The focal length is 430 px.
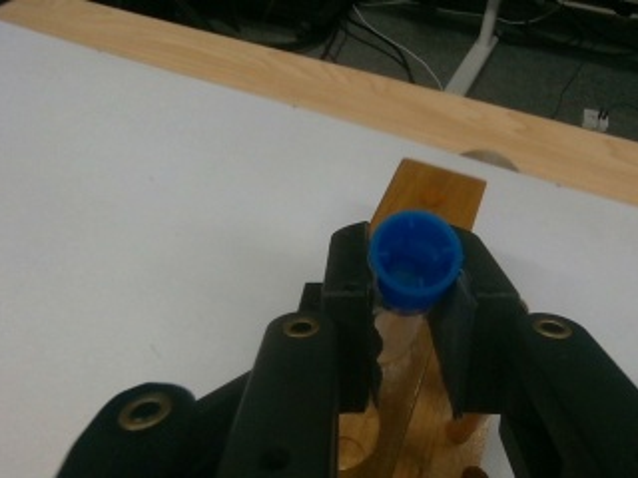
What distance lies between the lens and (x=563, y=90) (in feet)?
4.524

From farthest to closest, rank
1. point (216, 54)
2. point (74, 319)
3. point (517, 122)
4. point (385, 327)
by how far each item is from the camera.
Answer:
1. point (216, 54)
2. point (517, 122)
3. point (74, 319)
4. point (385, 327)

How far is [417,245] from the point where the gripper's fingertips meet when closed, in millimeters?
22

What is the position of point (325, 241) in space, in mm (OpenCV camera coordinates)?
(5, 2, 257)

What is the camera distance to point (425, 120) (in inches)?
13.87

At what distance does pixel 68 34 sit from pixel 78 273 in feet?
1.074

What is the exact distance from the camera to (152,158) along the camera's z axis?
12.29 inches

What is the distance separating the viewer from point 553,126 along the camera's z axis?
0.341m

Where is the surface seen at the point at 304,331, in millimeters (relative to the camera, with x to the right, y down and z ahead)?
(-2, 15, 72)

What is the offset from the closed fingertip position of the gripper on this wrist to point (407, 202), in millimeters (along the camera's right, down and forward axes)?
(14, -20, 48)

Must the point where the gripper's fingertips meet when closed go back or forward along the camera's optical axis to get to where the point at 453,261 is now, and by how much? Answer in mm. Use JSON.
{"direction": "back", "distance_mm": 29}

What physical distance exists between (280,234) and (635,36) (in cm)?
192.2

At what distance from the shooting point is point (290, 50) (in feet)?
5.115

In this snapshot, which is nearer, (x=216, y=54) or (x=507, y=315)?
(x=507, y=315)

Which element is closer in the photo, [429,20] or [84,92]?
[84,92]

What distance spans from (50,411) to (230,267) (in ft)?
0.343

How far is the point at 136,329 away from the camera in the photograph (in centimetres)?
23.1

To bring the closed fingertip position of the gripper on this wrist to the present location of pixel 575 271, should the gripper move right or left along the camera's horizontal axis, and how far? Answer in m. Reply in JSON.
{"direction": "right", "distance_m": 0.126}

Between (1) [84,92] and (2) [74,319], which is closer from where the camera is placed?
(2) [74,319]

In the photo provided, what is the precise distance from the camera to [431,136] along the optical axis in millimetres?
341

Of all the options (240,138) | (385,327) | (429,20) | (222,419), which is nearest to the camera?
(222,419)

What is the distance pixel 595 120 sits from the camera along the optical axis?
1.272m

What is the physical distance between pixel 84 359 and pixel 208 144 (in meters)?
0.163

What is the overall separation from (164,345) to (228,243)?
0.067m

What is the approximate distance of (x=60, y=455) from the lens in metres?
0.197

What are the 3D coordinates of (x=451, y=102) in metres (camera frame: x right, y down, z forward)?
(0.115, -0.118, 0.365)

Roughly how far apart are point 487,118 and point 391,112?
3.16 inches
